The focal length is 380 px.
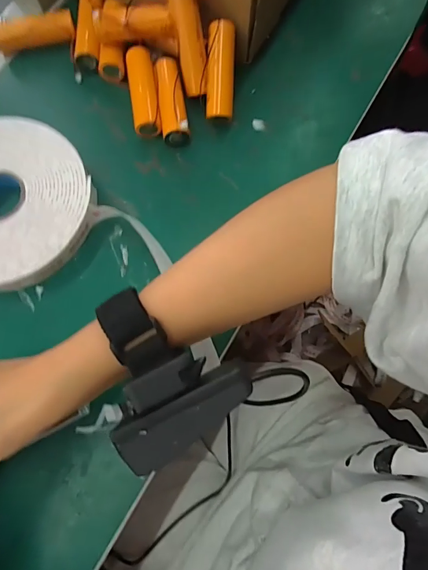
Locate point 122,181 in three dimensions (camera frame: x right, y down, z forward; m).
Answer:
(-0.074, -0.084, 0.306)

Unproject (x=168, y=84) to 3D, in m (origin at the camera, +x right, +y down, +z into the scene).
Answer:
(-0.038, -0.165, 0.310)

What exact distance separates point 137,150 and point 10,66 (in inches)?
6.02

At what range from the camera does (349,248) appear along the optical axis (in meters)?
0.179

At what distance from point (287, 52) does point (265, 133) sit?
91 mm

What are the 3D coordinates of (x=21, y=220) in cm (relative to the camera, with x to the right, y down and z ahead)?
(-14.3, -4.8, 28.0)

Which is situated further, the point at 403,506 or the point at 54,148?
the point at 54,148

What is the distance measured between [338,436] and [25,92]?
43.6cm

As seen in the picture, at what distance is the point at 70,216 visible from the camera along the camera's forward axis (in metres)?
0.280

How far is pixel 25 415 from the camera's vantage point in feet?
0.583

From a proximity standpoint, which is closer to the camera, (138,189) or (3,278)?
(3,278)

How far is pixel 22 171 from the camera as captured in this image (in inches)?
11.33

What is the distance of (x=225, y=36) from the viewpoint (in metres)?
0.302

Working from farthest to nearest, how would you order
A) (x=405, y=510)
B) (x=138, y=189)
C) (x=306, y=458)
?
(x=306, y=458) → (x=138, y=189) → (x=405, y=510)

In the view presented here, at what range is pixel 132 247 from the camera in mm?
294

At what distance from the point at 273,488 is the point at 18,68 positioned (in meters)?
0.448

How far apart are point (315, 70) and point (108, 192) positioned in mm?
221

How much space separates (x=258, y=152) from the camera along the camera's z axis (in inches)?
12.47

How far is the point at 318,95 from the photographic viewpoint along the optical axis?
13.32 inches

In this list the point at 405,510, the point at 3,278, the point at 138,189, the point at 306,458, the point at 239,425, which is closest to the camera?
the point at 405,510

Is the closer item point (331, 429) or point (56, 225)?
point (56, 225)

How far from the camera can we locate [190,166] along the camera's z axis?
1.036 feet
